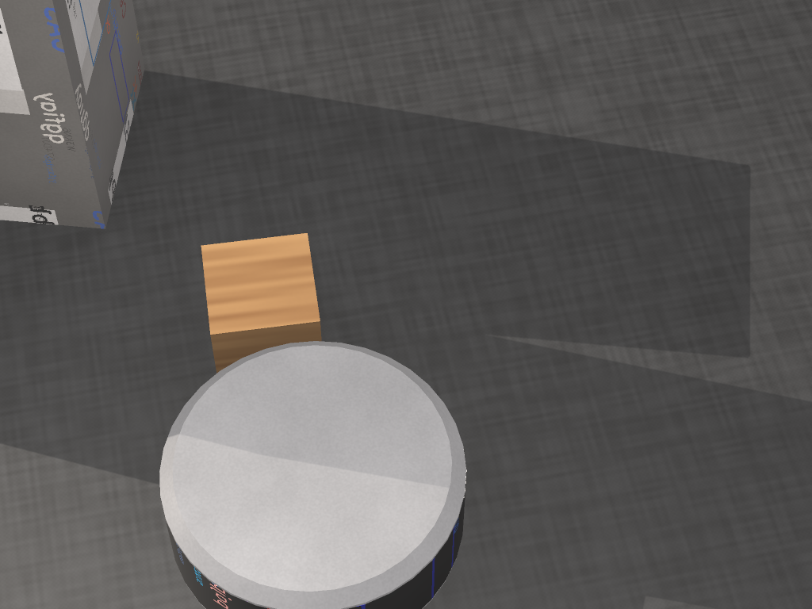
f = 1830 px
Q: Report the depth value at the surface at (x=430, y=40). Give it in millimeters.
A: 636 millimetres
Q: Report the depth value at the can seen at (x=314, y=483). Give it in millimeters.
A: 500 millimetres
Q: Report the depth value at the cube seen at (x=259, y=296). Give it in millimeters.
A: 538 millimetres
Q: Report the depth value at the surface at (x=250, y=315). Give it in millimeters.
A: 534 millimetres
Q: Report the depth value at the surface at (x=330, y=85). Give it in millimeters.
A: 625 millimetres
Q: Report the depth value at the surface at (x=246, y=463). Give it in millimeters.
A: 504 millimetres
